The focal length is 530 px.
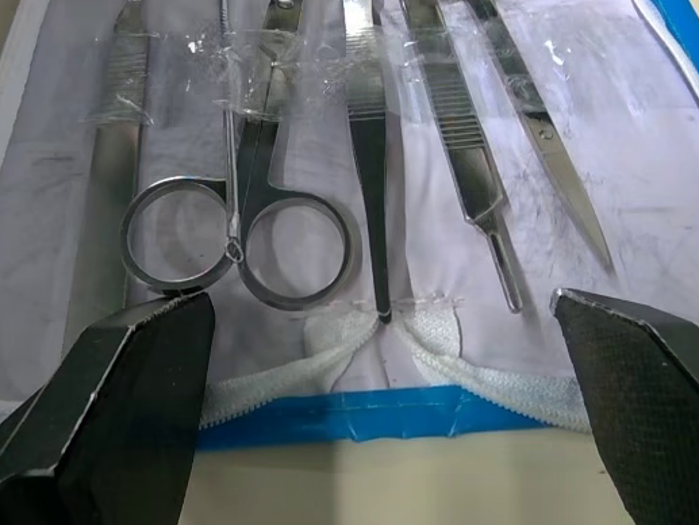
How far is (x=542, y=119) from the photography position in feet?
0.400

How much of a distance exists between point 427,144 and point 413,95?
0.015 meters

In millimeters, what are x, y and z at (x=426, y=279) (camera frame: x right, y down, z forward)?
(15, 3, 102)

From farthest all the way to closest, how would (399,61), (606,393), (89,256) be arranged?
1. (399,61)
2. (89,256)
3. (606,393)

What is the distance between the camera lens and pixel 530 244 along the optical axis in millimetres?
106

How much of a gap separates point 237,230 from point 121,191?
0.029 m

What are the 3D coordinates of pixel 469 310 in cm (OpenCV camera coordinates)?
(2.2, 0.9, 9.9)

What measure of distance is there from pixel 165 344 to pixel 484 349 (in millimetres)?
55

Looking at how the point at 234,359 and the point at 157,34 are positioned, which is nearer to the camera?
the point at 234,359

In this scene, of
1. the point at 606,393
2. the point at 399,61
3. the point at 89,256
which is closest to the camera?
the point at 606,393

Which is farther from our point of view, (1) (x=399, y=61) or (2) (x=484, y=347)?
(1) (x=399, y=61)

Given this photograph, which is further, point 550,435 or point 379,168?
point 379,168

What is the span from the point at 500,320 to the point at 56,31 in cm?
13.3

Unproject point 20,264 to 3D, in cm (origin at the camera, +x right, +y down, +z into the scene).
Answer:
(-6.5, 0.0, 10.2)

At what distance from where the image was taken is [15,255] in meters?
0.103

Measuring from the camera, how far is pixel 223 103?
4.95 inches

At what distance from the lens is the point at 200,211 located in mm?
111

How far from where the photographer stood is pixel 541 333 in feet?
0.318

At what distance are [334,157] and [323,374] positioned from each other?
1.92 inches

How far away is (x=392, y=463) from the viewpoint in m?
0.088

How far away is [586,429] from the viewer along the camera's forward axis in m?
0.089

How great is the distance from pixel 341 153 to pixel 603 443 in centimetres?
7.5

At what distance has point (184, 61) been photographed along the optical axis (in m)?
0.133
